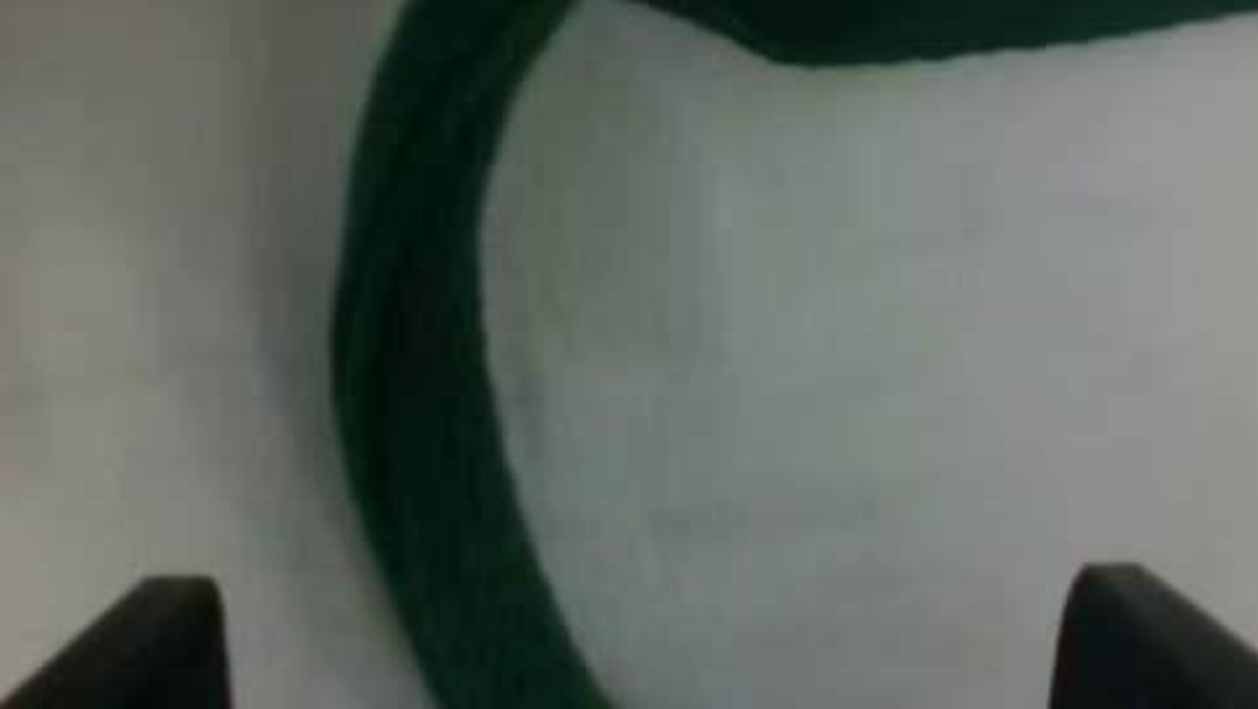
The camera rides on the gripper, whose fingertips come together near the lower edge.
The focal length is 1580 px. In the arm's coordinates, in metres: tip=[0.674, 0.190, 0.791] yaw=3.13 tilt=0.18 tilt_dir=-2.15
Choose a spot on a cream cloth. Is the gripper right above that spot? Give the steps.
Cream cloth: at (872, 367)
Going straight down, the gripper lands at: (588, 472)
Error right in the image ≈ 0.030 m
Error up in the image ≈ 0.010 m
Image right, in the arm's axes = (cos(yaw), sin(yaw)) = (cos(3.13), sin(3.13)) = (-1.000, 0.012)
Image up, in the arm's axes = (-sin(yaw), cos(yaw)) = (-0.012, -1.000)
Move = error right · image right + error up · image up = 0.030 · (-1.000, 0.012) + 0.010 · (-0.012, -1.000) = (-0.030, -0.010) m
Target = tip + move = (0.674, 0.190) + (-0.030, -0.010) = (0.644, 0.180) m
Length of the move = √((-0.030)² + (-0.010)²) = 0.032 m
Lined up (within 0.02 m)? 0.032 ≥ 0.02, so no
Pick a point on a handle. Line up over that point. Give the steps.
Handle: at (414, 419)
Going straight down, the gripper lands at: (588, 472)
Error right in the image ≈ -0.018 m
Error up in the image ≈ 0.007 m
Image right, in the arm's axes = (cos(yaw), sin(yaw)) = (cos(3.13), sin(3.13)) = (-1.000, 0.012)
Image up, in the arm's axes = (-sin(yaw), cos(yaw)) = (-0.012, -1.000)
Move = error right · image right + error up · image up = -0.018 · (-1.000, 0.012) + 0.007 · (-0.012, -1.000) = (0.018, -0.007) m
Target = tip + move = (0.674, 0.190) + (0.018, -0.007) = (0.692, 0.183) m
Length of the move = √(0.018² + (-0.007)²) = 0.019 m
Lined up already (within 0.02 m)? 0.019 < 0.02, so yes
